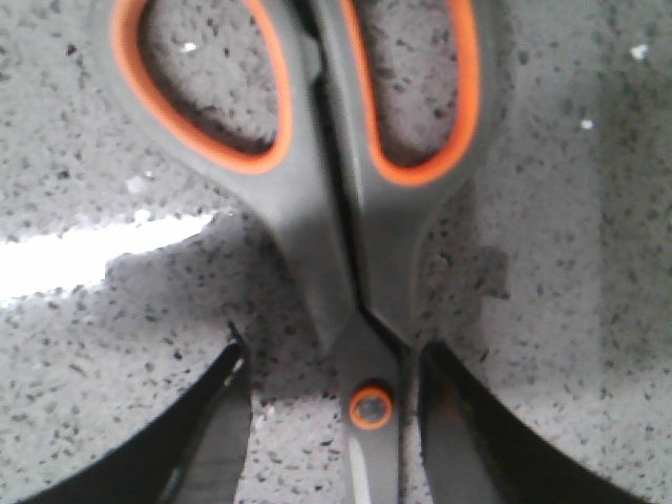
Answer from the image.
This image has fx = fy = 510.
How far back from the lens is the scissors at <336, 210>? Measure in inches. ~4.5 in
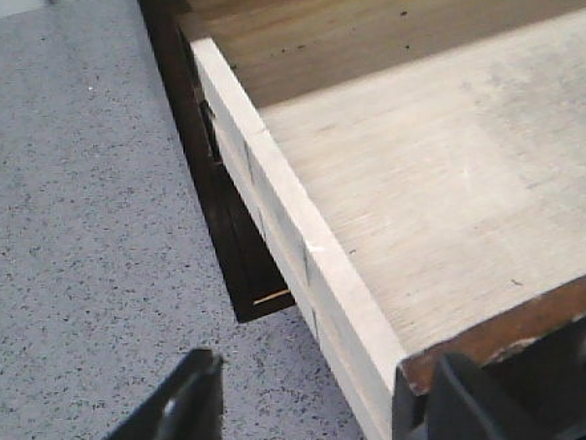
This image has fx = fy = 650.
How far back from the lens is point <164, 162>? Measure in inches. ~20.0 in
